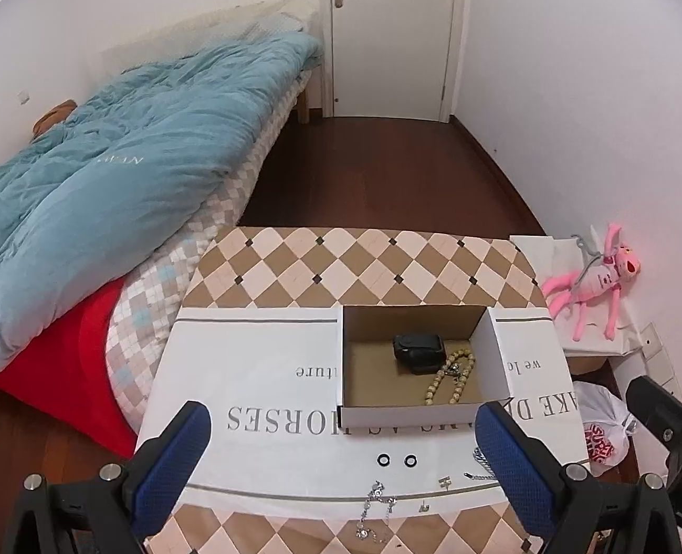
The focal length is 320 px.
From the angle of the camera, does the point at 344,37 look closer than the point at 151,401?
No

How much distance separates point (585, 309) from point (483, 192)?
905 mm

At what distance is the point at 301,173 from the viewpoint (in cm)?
156.3

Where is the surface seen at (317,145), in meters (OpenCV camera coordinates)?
(-0.135, -0.779, 1.797)

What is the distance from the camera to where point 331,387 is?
0.36 meters

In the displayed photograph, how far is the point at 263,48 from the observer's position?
129.7cm

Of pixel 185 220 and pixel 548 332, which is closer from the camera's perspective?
pixel 548 332

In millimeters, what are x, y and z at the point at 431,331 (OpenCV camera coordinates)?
(113, 66, 385)

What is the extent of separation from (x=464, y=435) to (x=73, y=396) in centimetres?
58.9

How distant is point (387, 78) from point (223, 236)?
1.99 meters

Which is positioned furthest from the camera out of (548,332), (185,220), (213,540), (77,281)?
(185,220)

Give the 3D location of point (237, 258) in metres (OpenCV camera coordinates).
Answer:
(-0.169, -0.033, 0.508)

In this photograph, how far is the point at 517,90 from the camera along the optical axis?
1193mm

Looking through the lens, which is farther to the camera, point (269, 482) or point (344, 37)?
point (344, 37)

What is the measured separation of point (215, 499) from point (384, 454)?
191mm

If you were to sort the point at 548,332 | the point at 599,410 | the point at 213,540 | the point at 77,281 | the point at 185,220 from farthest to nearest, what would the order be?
the point at 599,410 > the point at 185,220 > the point at 548,332 > the point at 77,281 > the point at 213,540

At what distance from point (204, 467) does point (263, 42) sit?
6.254ft

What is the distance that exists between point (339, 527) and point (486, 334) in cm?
26.8

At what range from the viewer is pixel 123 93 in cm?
126.5

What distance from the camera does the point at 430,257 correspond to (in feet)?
1.67

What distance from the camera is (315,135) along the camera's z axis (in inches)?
75.14

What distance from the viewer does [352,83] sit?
1970 mm

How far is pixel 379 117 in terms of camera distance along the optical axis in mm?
2161
